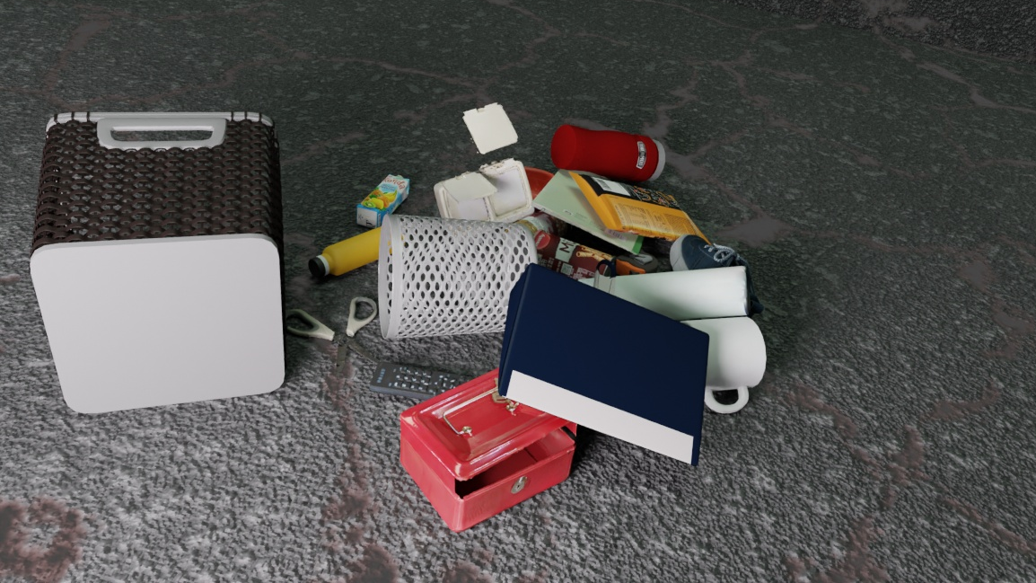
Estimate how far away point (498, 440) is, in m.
0.833
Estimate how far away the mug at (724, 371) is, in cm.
104.8
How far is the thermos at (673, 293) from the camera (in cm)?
110.6
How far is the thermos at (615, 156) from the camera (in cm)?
146.1
